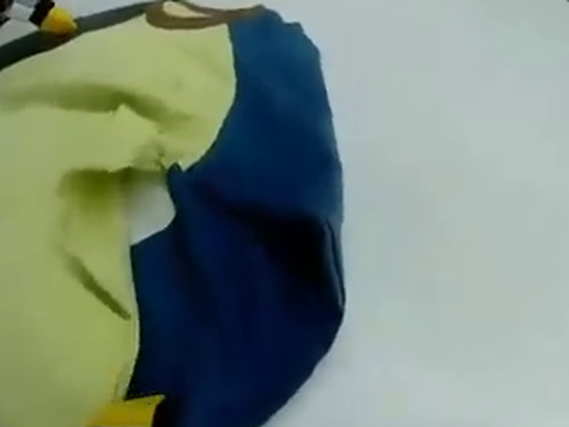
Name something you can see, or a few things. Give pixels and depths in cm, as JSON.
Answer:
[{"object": "garment", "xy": [99, 228], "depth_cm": 16.5}]

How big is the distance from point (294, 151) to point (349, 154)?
0.03 meters

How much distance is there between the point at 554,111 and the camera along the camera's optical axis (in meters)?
0.23

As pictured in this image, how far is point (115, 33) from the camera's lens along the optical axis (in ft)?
0.98

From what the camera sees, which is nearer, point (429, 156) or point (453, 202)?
point (453, 202)

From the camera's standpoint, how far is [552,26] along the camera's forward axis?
0.39m

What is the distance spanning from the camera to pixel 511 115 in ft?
0.74

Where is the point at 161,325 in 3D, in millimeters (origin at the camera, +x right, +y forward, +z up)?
(-51, 133, -42)

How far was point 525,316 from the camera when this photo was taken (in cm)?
13.3

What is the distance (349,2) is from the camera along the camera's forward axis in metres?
0.34

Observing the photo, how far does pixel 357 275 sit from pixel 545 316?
9.3cm

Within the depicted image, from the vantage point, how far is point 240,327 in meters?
0.13

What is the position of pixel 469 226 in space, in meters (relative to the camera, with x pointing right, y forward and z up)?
(0.092, 0.164, -0.006)

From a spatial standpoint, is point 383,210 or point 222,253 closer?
point 222,253

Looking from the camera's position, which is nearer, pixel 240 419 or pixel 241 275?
pixel 240 419

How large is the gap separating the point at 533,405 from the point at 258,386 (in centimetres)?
11.3

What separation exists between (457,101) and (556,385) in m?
0.20

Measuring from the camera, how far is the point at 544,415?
4.09 inches
